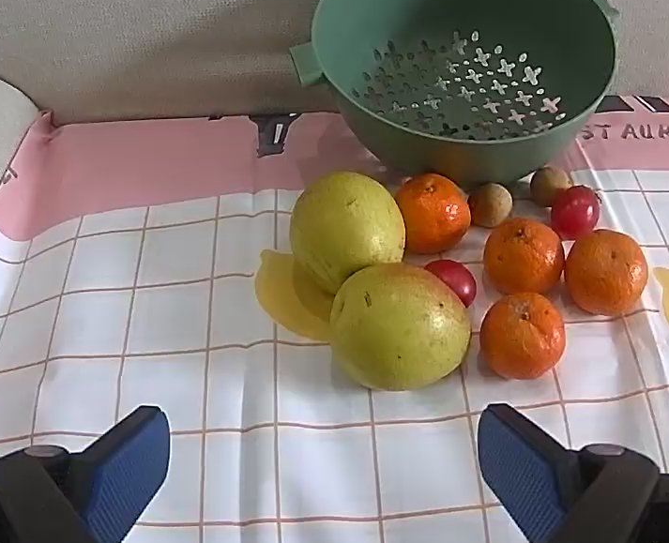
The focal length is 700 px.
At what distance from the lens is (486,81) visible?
1.666 ft

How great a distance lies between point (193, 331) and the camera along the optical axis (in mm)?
384

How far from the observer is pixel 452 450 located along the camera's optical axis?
1.093 ft

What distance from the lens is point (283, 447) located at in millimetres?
336

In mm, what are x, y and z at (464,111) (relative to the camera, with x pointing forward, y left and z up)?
(491, -95, 116)

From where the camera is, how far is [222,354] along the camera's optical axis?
1.222 ft

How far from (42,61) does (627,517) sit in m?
0.570

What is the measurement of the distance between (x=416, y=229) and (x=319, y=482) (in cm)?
15.3

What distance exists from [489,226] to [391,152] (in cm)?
7.4

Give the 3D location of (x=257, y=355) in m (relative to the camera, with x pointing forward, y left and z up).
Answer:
(0.369, 0.041, -0.045)

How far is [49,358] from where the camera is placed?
0.377 metres

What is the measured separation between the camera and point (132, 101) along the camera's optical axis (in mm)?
548

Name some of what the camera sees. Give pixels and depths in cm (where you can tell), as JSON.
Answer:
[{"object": "checked cloth", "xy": [151, 339], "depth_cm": 38.2}, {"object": "green colander", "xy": [592, 67]}]

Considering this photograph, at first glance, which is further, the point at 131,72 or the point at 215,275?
the point at 131,72

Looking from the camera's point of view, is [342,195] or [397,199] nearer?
[342,195]

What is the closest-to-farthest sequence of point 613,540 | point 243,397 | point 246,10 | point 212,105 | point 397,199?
point 613,540, point 243,397, point 397,199, point 246,10, point 212,105

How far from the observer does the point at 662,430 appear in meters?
0.327

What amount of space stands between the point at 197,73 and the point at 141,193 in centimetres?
12.5
